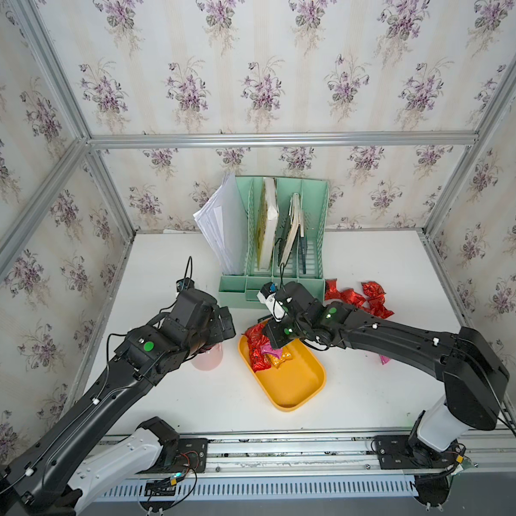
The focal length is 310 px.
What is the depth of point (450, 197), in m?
1.14
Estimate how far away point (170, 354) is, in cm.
48.2
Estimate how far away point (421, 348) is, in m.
0.48
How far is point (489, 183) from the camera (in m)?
0.97
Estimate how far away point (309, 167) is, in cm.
108.3
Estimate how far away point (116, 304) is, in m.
1.03
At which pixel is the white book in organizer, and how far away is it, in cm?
(269, 210), 91.0 cm
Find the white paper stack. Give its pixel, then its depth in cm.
(222, 218), 92.0 cm
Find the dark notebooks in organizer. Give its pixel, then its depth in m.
(293, 229), 0.977 m
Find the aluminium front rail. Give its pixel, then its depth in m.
(488, 450), 0.765 m
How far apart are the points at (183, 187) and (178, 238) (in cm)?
22.0
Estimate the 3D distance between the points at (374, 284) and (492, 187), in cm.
45.5
